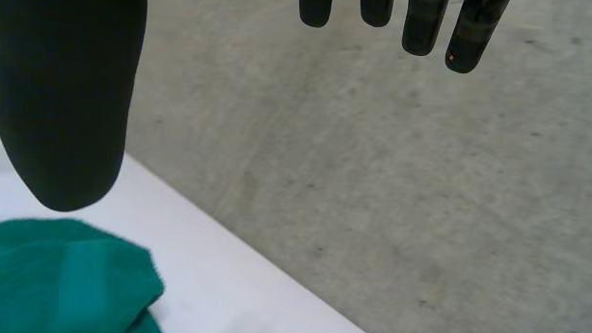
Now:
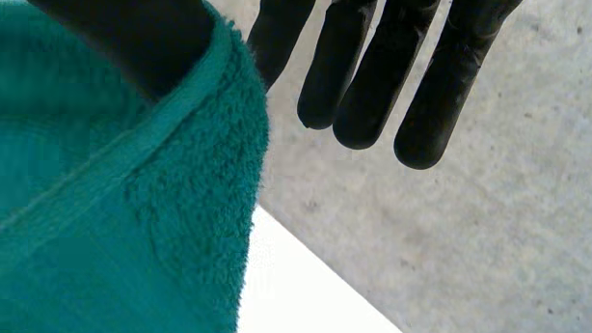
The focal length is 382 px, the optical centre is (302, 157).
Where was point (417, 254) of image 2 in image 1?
[435, 292]
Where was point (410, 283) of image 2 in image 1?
[431, 324]
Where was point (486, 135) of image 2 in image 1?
[493, 159]
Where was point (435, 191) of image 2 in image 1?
[446, 223]
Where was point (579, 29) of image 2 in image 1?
[576, 39]
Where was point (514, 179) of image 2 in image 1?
[528, 202]
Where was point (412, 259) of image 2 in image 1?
[430, 298]
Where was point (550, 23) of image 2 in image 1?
[544, 36]
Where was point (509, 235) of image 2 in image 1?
[532, 264]
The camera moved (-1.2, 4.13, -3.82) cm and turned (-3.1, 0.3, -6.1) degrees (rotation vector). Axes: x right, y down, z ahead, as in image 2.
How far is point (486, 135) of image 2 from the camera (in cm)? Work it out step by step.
Same point in image 1: (493, 159)
Lens distortion: small
With the camera's turn undone = (493, 159) rotated by (3.1, -0.3, 6.1) degrees = (490, 159)
Shift in y = 159 - 135 = 24 px
Pixels from centre = 159 - 157 = 2 px
Depth = (focal length × move down - pixels from centre × move ahead) / shift = (382 × 4.13 - 2 × (-3.82)) / 24 = (1577.66 - (-7.64)) / 24 = 1585.3 / 24 = 66.1 cm
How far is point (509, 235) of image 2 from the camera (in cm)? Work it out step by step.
Same point in image 1: (532, 264)
Lens distortion: small
With the camera's turn undone = (532, 264) rotated by (3.1, -0.3, 6.1) degrees = (514, 265)
Shift in y = 265 - 235 = 30 px
Pixels from centre = 265 - 157 = 108 px
Depth = (focal length × move down - pixels from centre × move ahead) / shift = (382 × 4.13 - 108 × (-3.82)) / 30 = (1577.66 - (-412.56)) / 30 = 1990.22 / 30 = 66.3 cm
